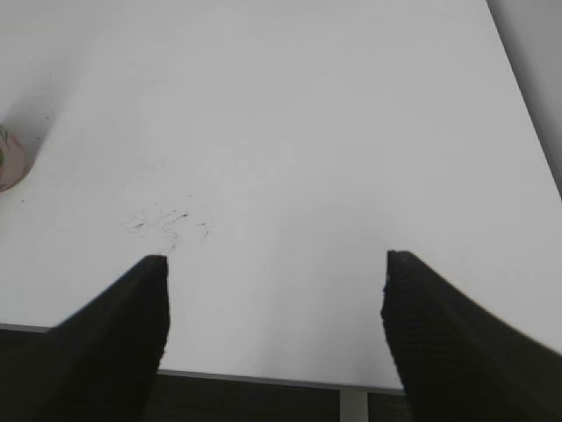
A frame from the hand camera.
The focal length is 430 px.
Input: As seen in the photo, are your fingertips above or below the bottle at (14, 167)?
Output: Below.
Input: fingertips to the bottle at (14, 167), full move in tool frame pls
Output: Left: 252 mm / down: 78 mm / forward: 304 mm.
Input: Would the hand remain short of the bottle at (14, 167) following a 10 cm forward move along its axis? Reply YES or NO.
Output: YES.
